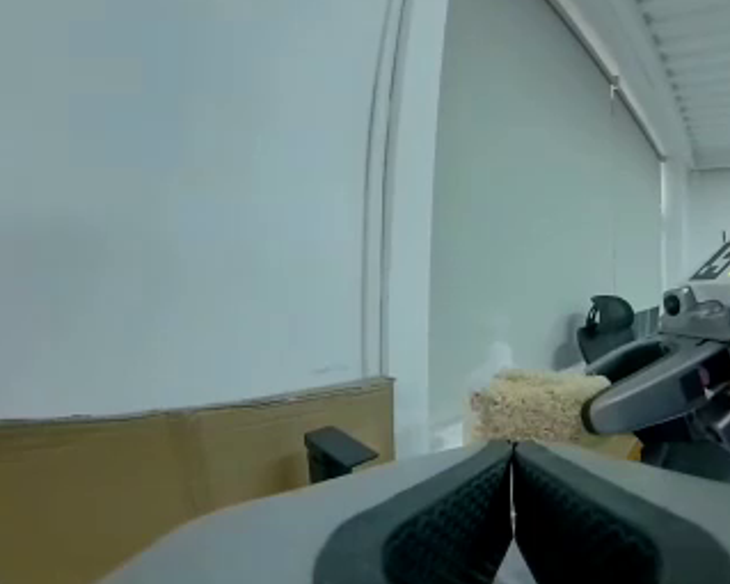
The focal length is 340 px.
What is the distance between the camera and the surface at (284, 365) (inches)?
20.7 inches
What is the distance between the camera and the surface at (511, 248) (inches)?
47.0 inches
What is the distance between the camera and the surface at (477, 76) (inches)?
42.9 inches
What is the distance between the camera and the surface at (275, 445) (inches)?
19.0 inches
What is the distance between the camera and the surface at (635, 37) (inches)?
61.9 inches
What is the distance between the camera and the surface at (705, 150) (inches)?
103.7 inches
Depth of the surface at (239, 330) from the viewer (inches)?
19.4 inches
